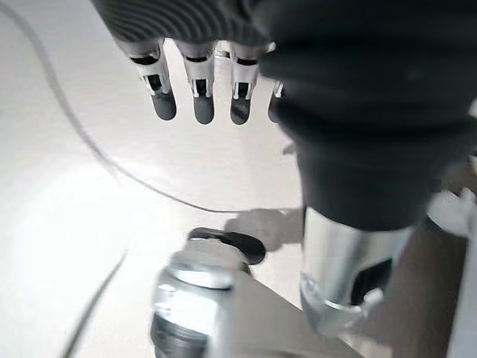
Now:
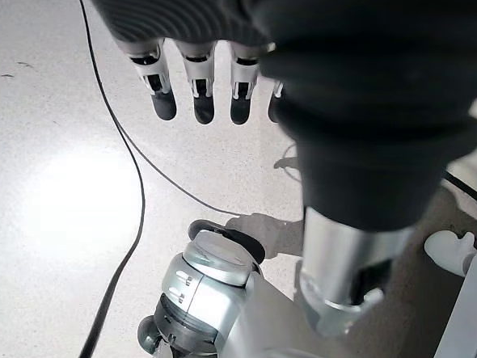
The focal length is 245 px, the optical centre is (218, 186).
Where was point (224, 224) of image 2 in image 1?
[219, 226]
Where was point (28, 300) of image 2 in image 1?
[41, 336]
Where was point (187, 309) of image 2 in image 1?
[175, 321]
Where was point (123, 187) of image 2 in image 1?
[112, 209]
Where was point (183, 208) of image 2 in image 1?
[175, 218]
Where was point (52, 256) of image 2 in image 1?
[56, 289]
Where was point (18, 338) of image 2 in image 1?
out of view
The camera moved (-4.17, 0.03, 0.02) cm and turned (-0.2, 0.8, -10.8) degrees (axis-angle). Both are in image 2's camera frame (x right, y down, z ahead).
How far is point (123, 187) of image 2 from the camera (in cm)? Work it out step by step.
In image 1: (112, 209)
Lens distortion: small
With the camera's turn undone = (112, 209) rotated by (0.2, -0.8, 10.8) degrees = (106, 188)
Parallax in x = 106 - 123 = -17 px
Pixels from centre = 106 - 218 = -112 px
Depth = (focal length * move right - pixels from centre * move ahead) / parallax = (245 * (-4.17) - (-112) * 0.02) / (-17) = (-1021.65 - (-2.24)) / (-17) = -1019.41 / (-17) = 60.0 cm
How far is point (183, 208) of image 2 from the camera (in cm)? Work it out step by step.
In image 1: (175, 218)
Lens distortion: small
With the camera's turn undone = (175, 218) rotated by (0.2, -0.8, 10.8) degrees = (166, 208)
Parallax in x = 166 - 183 = -17 px
Pixels from centre = 166 - 218 = -52 px
Depth = (focal length * move right - pixels from centre * move ahead) / parallax = (245 * (-4.17) - (-52) * 0.02) / (-17) = (-1021.65 - (-1.04)) / (-17) = -1020.61 / (-17) = 60.0 cm
